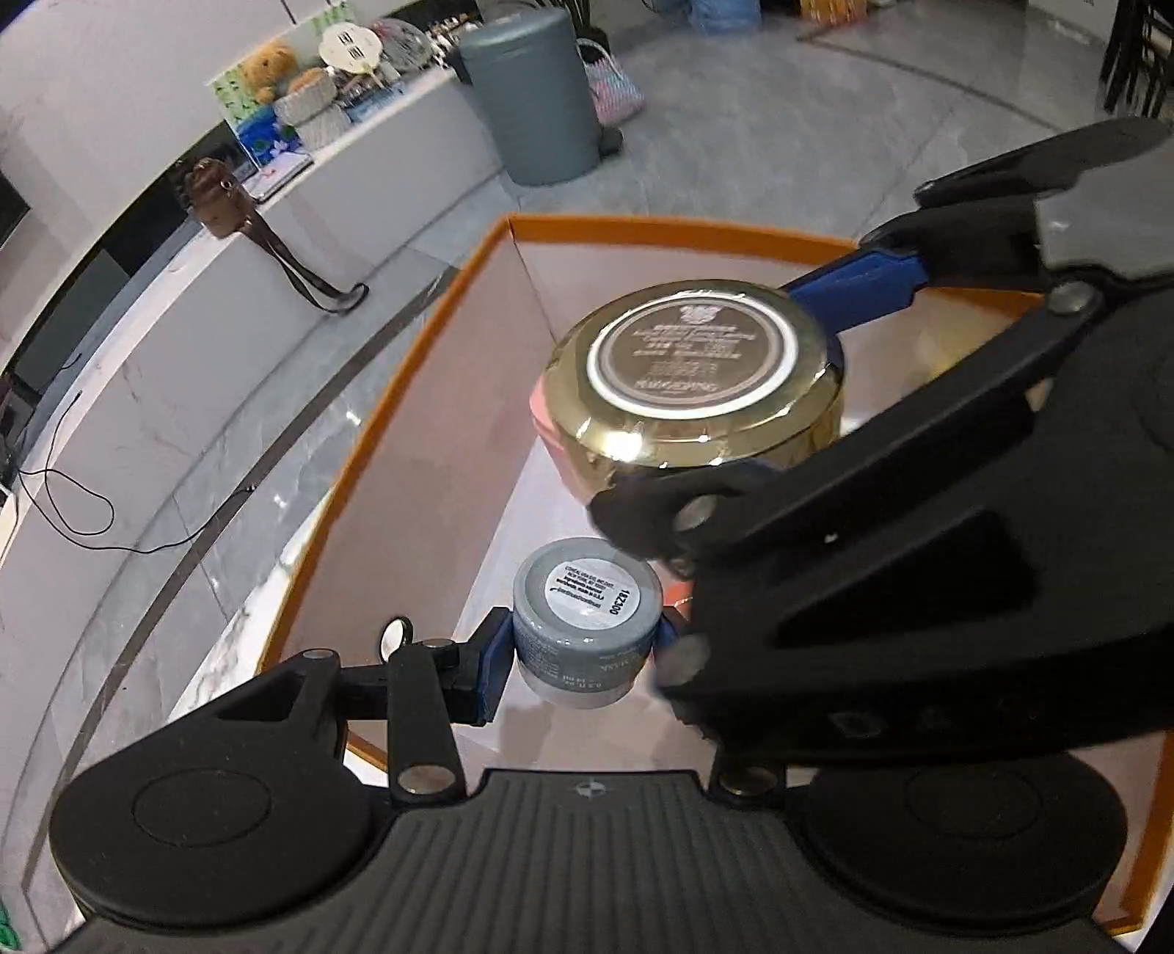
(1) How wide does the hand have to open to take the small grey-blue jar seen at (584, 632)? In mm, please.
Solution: ~37 millimetres
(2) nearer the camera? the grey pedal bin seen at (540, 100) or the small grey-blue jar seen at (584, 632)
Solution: the small grey-blue jar
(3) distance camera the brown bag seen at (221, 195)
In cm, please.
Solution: ~77.7 centimetres
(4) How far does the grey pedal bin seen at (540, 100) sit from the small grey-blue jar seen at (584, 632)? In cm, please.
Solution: ~117.8 centimetres
